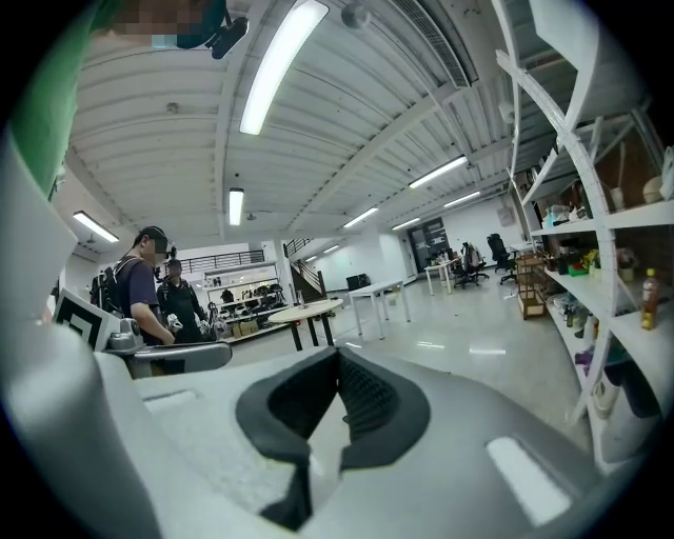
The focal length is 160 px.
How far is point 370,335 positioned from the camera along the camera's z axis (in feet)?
8.163

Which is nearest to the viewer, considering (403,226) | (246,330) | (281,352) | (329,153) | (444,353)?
(444,353)

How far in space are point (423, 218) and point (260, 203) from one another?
5036 millimetres

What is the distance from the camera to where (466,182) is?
362.3 cm

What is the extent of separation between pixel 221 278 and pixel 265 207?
2076mm

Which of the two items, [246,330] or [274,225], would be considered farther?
[274,225]

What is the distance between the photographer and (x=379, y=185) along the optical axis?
3.385m

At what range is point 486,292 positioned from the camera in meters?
2.706

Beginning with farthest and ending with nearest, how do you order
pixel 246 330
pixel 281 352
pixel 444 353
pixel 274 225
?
pixel 274 225
pixel 246 330
pixel 281 352
pixel 444 353

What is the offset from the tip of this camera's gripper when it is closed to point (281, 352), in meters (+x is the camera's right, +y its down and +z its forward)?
(-0.985, 1.371, 2.394)

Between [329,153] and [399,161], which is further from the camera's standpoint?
[399,161]

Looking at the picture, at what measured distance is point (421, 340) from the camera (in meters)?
1.839

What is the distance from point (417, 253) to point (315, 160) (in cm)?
459.9

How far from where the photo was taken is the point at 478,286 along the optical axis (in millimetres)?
3249

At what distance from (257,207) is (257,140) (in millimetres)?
1741

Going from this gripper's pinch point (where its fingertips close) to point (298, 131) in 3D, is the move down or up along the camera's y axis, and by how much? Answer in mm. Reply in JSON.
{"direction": "up", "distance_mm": 1791}

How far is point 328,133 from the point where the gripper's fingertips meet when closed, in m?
2.472

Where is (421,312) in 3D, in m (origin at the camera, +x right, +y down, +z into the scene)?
(1.657, 0.834, 2.908)

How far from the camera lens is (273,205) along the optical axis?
320.1cm

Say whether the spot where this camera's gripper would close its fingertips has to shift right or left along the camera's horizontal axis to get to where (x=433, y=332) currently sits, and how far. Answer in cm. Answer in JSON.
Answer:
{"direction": "right", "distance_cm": 133.4}

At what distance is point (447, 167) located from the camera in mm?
2229

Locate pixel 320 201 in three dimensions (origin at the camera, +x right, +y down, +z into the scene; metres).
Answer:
(-0.381, -1.456, 3.184)

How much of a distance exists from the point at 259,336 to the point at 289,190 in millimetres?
3532

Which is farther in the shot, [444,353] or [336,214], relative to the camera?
[336,214]

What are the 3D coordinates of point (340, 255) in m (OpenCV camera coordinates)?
(0.069, -0.525, 5.471)

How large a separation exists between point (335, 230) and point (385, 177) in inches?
99.89

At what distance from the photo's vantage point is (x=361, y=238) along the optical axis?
510.6cm
